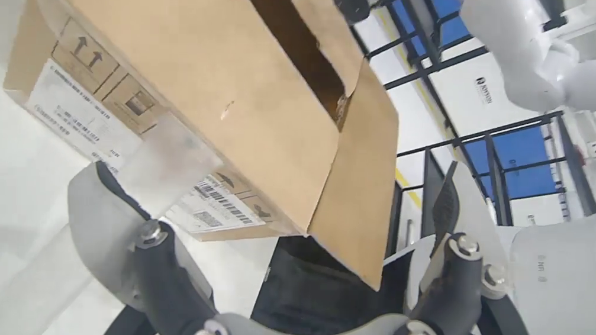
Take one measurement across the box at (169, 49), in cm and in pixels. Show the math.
Physical size ≈ 41.5 cm
Edge pixels: (25, 8), (396, 114)
Size in pixels = √((396 − 25)² + (114 − 8)²) = 386 px
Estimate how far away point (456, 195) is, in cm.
10.6
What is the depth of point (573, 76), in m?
0.409
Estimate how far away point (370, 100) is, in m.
0.398
